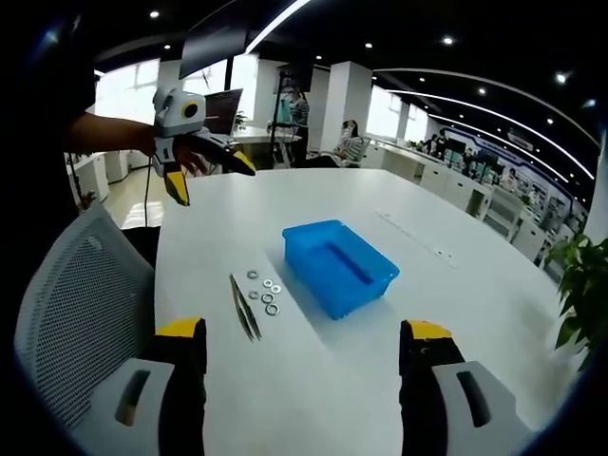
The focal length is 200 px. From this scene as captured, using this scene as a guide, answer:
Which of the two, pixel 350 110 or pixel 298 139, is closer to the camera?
pixel 298 139

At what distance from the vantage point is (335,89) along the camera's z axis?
11.624 feet

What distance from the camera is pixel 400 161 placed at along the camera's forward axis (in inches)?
118.61

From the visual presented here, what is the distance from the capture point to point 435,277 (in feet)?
1.136

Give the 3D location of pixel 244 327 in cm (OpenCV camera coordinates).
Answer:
(-7.7, 12.1, 22.6)

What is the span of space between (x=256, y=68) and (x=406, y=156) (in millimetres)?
3516

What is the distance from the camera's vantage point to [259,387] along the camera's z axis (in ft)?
0.531

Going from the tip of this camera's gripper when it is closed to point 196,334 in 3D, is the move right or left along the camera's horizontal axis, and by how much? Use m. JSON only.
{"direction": "left", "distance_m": 0.061}

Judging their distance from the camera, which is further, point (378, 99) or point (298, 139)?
point (378, 99)

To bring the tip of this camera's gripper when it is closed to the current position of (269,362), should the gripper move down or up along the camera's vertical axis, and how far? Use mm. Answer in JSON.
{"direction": "down", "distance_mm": 86}

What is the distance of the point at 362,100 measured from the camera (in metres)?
3.620

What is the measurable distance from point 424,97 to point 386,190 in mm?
5716

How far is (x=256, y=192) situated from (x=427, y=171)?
2500 mm

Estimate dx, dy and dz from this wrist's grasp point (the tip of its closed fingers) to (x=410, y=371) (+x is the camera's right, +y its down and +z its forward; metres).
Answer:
(0.040, -0.003, -0.065)

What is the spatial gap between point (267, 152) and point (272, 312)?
2.725m

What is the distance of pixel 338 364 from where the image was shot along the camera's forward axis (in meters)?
0.197

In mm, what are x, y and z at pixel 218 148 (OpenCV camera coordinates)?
(-127, -123, 258)

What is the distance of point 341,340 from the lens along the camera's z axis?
22.6 centimetres

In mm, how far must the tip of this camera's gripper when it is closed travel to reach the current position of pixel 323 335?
128

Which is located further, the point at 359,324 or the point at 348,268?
the point at 348,268

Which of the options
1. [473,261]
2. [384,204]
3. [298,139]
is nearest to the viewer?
[473,261]

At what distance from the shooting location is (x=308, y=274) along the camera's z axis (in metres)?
0.285

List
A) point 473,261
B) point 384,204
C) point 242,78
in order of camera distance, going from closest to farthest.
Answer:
point 473,261
point 384,204
point 242,78

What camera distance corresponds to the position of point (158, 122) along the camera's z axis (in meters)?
0.197

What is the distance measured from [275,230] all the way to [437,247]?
41.7 cm

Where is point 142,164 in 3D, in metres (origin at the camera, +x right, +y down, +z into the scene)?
(-3.538, -1.458, 3.089)

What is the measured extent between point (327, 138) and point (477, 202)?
10.979 ft
